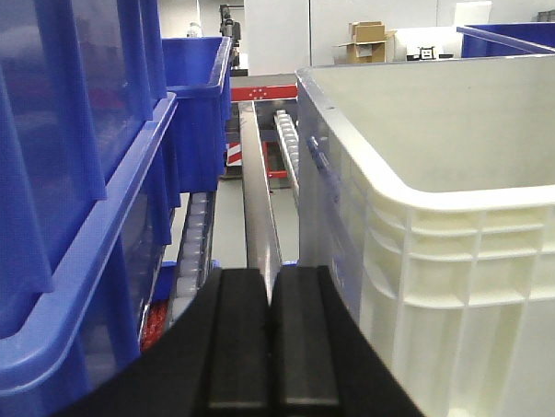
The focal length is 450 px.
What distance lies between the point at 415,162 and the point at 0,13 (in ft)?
1.315

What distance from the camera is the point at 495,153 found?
1.620 feet

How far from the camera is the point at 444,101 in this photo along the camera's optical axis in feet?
1.495

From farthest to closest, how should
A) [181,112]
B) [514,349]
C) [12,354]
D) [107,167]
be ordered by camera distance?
[181,112]
[107,167]
[514,349]
[12,354]

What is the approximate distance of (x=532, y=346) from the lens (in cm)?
22.4

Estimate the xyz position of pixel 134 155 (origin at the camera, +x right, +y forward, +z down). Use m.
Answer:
(-0.118, 0.370, -0.044)

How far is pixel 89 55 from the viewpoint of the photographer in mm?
299

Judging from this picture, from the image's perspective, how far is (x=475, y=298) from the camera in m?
0.206

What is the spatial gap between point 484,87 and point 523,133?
74 millimetres

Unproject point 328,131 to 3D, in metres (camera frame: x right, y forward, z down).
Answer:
(0.032, 0.282, -0.049)

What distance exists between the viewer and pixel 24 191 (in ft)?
0.596

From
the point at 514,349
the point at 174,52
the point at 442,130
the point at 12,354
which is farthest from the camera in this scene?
the point at 174,52

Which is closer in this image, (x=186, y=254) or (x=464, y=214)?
(x=464, y=214)

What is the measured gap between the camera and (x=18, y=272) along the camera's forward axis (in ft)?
0.633

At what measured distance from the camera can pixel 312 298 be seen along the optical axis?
101 millimetres

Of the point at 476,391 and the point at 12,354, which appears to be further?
the point at 476,391

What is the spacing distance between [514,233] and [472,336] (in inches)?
2.32

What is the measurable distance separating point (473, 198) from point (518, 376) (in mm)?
109

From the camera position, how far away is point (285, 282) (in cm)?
10.6

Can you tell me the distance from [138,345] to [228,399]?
33.5cm

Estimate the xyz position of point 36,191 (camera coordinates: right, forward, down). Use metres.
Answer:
(-0.112, 0.210, -0.008)

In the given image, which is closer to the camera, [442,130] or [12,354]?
[12,354]

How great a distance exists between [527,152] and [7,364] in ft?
1.674
